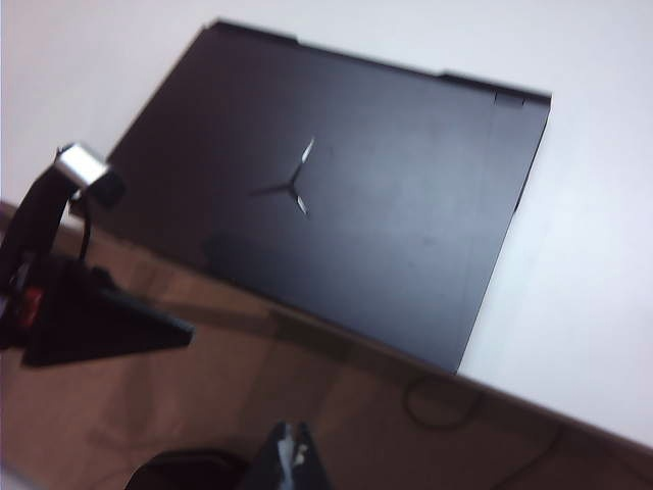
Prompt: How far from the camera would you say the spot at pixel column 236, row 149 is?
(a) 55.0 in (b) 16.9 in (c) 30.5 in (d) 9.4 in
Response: (b) 16.9 in

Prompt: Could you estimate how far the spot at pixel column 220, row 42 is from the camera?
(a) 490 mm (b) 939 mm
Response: (a) 490 mm

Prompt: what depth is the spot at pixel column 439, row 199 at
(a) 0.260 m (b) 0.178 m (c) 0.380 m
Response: (c) 0.380 m

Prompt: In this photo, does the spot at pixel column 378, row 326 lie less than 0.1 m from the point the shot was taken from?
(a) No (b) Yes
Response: (a) No

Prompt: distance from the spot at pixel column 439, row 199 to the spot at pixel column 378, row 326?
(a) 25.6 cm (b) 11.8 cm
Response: (b) 11.8 cm

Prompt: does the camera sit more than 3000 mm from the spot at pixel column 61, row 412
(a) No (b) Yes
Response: (a) No

